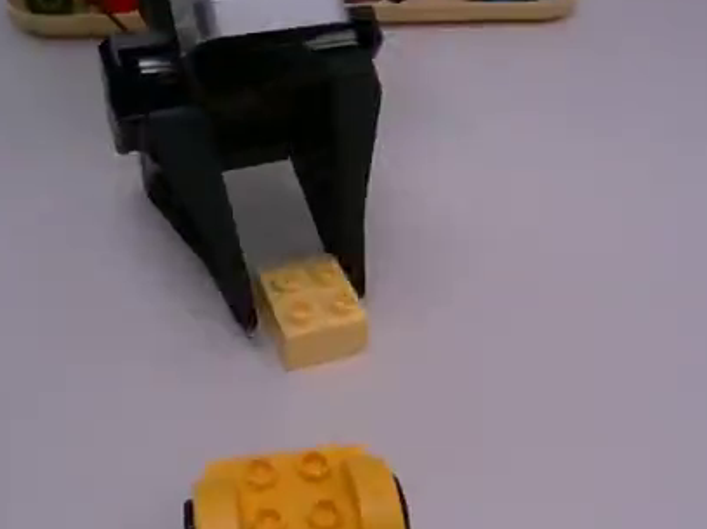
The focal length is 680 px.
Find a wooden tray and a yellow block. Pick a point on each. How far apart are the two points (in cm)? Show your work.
Wooden tray: pixel (429, 6), depth ≈ 43.9 cm
Yellow block: pixel (313, 314), depth ≈ 24.7 cm
Offset in the image plane ≈ 22.2 cm
Depth offset = 43.9 - 24.7 = 19.2 cm
Straight-line distance = sqrt(offset in the image plane^2 + depth offset^2) = sqrt(22.2^2 + 19.2^2) = 29.4 cm
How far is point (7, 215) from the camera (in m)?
0.300
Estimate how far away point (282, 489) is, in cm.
19.5
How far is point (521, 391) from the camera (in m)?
0.249
